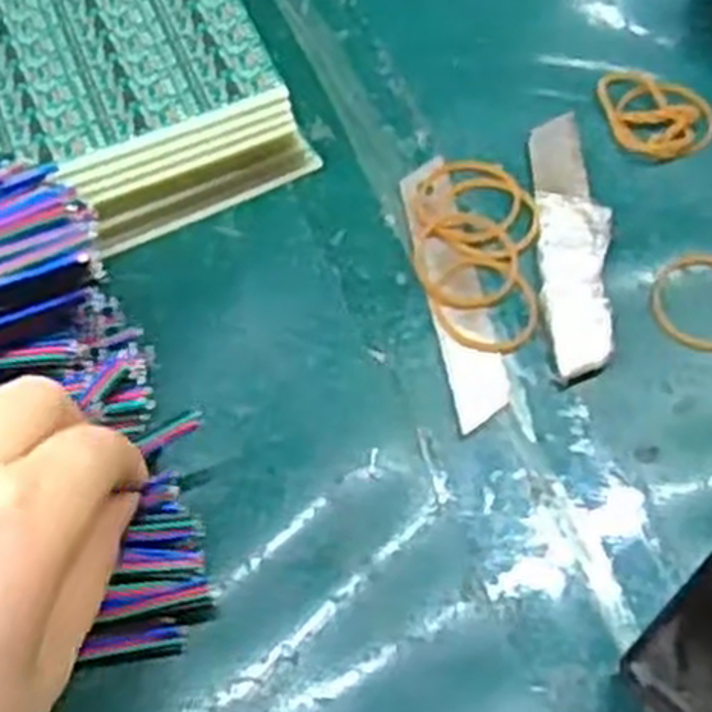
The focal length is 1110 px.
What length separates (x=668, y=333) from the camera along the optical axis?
0.350 metres

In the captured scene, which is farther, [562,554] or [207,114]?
[207,114]

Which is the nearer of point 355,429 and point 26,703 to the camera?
point 26,703

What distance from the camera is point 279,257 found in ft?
1.185

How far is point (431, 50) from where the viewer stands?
1.329 feet

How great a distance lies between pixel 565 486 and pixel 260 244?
12.2 centimetres

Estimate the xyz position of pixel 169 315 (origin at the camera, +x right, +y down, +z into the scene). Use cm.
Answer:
(-6.0, -1.3, 35.0)

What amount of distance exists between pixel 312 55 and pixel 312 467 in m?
0.162

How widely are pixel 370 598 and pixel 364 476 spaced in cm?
3.4

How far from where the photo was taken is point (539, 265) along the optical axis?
1.168 feet

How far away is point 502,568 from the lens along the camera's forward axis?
31.3 cm

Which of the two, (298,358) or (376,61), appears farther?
(376,61)

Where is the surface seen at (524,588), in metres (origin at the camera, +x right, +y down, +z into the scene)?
(0.044, 0.061, 0.311)

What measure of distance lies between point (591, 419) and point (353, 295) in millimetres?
80

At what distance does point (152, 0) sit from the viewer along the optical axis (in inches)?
14.83

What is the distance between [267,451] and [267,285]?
5.9 cm

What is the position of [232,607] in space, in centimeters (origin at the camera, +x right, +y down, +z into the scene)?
(-3.4, 6.7, 30.4)

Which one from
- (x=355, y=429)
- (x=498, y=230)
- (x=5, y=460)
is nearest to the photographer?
(x=5, y=460)

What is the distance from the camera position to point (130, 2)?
376mm

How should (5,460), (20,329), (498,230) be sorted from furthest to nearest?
(498,230) → (20,329) → (5,460)

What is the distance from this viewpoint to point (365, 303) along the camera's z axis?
13.86 inches

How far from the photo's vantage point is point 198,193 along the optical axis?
14.15 inches

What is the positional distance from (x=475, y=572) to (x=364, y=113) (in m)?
0.166
